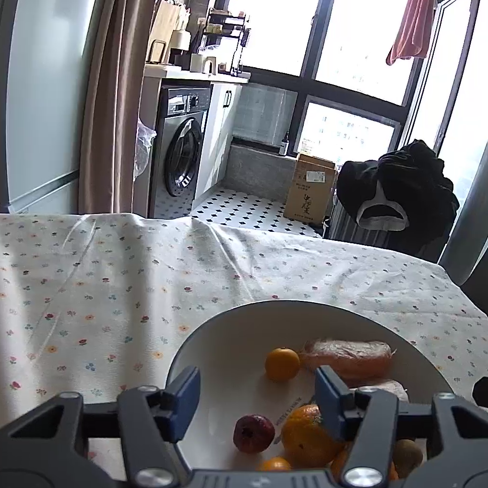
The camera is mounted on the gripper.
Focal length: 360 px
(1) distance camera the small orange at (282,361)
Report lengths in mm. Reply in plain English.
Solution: The camera sees the small orange at (282,361) at a depth of 251 millimeters.
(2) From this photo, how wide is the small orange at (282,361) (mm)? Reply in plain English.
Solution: The small orange at (282,361) has a width of 26 millimeters.
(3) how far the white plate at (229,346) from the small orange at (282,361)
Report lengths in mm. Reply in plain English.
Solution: The distance separating the white plate at (229,346) and the small orange at (282,361) is roughly 40 millimeters.
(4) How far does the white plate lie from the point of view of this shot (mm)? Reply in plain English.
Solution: The depth of the white plate is 250 millimeters.
